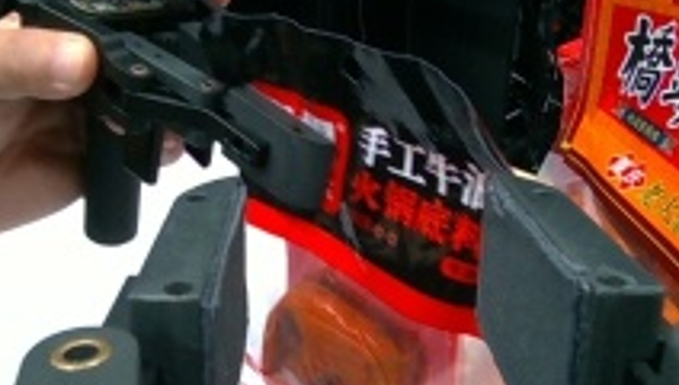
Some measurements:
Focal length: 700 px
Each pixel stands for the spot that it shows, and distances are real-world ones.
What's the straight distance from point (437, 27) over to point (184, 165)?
Approximately 1293 mm
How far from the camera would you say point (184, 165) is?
Approximately 634 mm
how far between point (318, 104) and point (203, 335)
Approximately 134 mm
